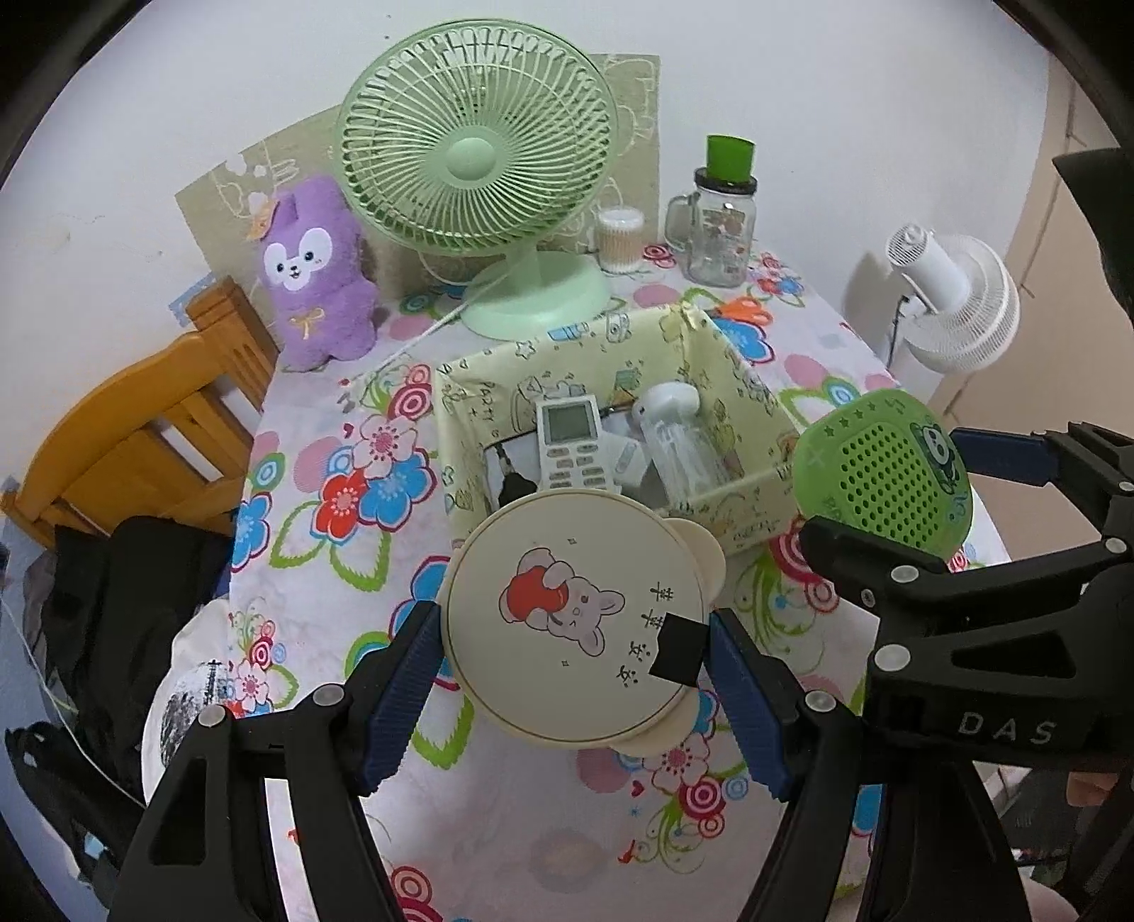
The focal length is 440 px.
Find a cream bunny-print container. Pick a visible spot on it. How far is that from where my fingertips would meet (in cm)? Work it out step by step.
Where the fingertips would meet: pixel (570, 608), depth ≈ 13.1 cm
Cream bunny-print container: pixel (557, 600), depth ≈ 11.5 cm
Ahead = object depth − fingertip depth = 11.5 − 13.1 = -1.6 cm
Right of the fingertips ≈ -0.4 cm
Down from the fingertips ≈ -0.6 cm
Straight-line distance = √(ahead² + right² + down²) = √((-1.6)² + (-0.4)² + (-0.6)²) = 1.8 cm
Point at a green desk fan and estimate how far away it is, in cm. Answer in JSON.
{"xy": [478, 132], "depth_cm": 21.2}
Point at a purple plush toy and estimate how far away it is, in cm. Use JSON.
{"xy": [324, 299], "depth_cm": 38.2}
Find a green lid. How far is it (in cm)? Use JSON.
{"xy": [730, 154], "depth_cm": 32.6}
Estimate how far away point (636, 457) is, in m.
0.299
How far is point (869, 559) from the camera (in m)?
0.093
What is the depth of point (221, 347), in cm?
40.9
